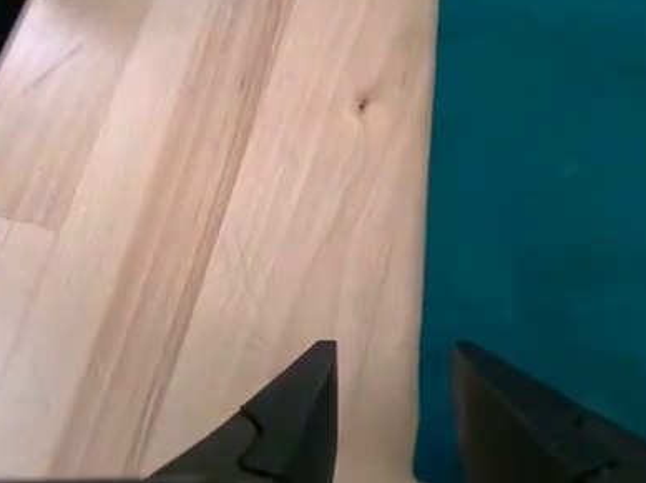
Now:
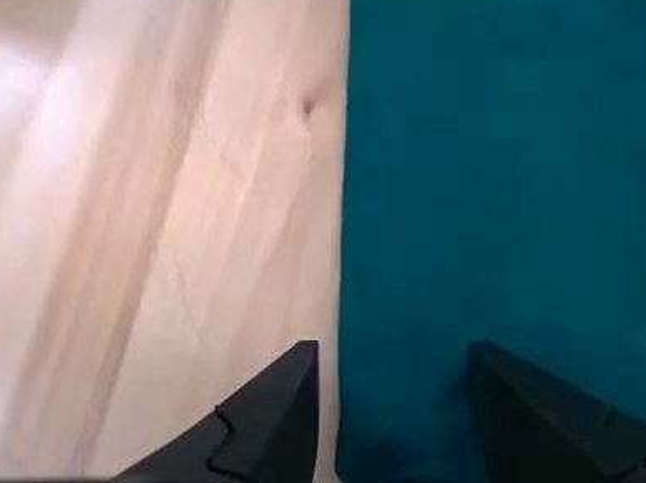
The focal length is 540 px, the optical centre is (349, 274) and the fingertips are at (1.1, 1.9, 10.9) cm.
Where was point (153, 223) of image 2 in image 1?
[218, 203]
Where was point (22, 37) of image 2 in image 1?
[99, 25]
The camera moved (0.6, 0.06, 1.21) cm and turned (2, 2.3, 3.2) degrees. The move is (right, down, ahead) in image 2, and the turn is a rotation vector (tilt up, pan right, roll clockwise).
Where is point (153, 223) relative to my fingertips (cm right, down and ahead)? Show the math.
In image 1: (218, 203)
Lens distortion: small
With the camera's turn undone = (218, 203) rotated by (-2, -2.3, -3.2) degrees = (192, 229)
Disparity in x = 192 − 153 = 39 px
Pixels from centre = 192 − 349 = -157 px
Depth = (focal length × move right − pixels from centre × move ahead) / disparity = (540 × 0.6 − (-157) × 1.21) / 39 = (324 − (-189.97)) / 39 = 513.97 / 39 = 13.2 cm
Right of the camera = (x − centre x) × depth / focal length = (153 − 349) × 13.2 / 540 = -4.8 cm
Down from the camera = (y − centre y) × depth / focal length = (223 − 274) × 13.2 / 540 = -1.2 cm
From the fingertips = (right, down, depth) − fingertips = (-4.8, -1.2, 13.2) − (1.1, 1.9, 10.9) = (-5.9, -3.1, 2.3) cm
Is that point where the fingertips would close? no
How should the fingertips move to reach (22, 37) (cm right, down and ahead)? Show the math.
In image 1: (99, 25)
Lens distortion: small
With the camera's turn undone = (99, 25) rotated by (-2, -2.3, -3.2) degrees = (63, 58)
Disparity in x = 63 − 22 = 41 px
Pixels from centre = 63 − 349 = -286 px
Depth = (focal length × move right − pixels from centre × move ahead) / disparity = (540 × 0.6 − (-286) × 1.21) / 41 = (324 − (-346.06)) / 41 = 670.06 / 41 = 16.3 cm
Right of the camera = (x − centre x) × depth / focal length = (22 − 349) × 16.3 / 540 = -9.9 cm
Down from the camera = (y − centre y) × depth / focal length = (37 − 274) × 16.3 / 540 = -7.2 cm
From the fingertips = (right, down, depth) − fingertips = (-9.9, -7.2, 16.3) − (1.1, 1.9, 10.9) = (-11.0, -9.1, 5.4) cm
Is that point where the fingertips would close? no
